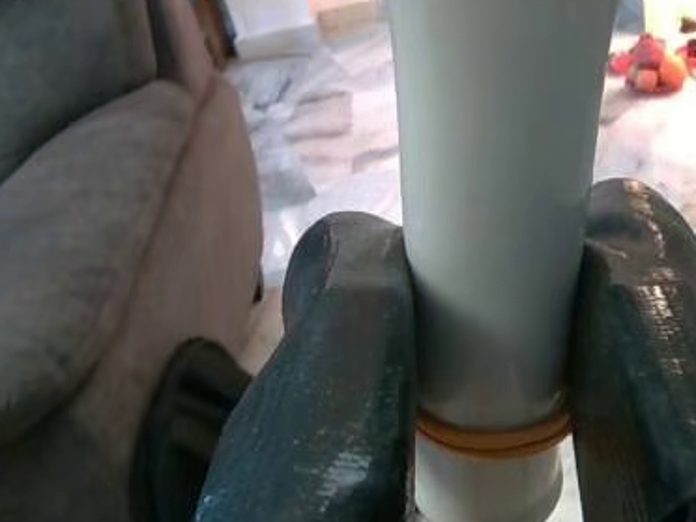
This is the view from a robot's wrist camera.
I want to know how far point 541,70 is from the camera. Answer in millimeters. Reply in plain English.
The range from the camera to point 541,70 is 67 mm.
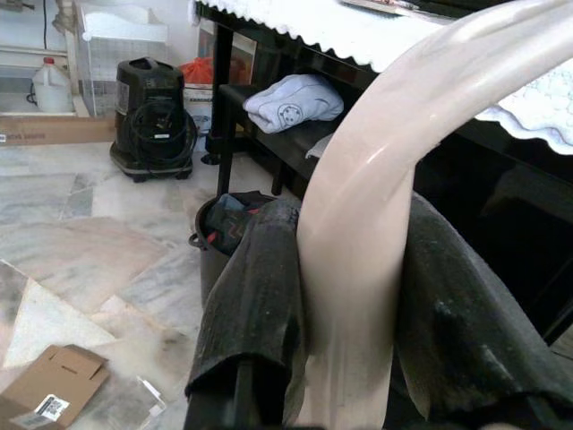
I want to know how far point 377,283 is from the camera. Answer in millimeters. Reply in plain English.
The range from the camera to point 377,283 is 66 mm.
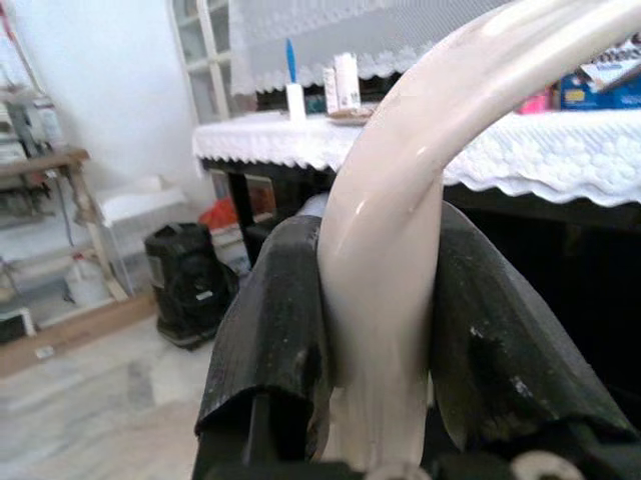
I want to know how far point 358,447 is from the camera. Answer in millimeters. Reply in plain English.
The range from the camera to point 358,447 is 81 mm.
